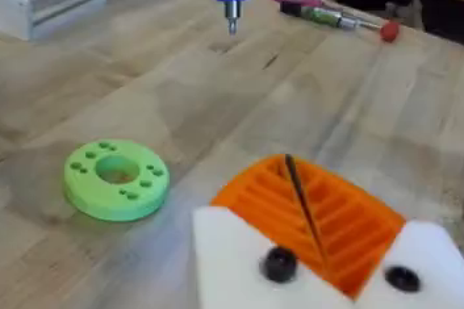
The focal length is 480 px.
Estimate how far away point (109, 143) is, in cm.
43.1
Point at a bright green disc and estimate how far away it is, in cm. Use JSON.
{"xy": [115, 170], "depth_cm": 42.1}
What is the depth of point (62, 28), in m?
0.647
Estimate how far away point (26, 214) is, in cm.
37.6
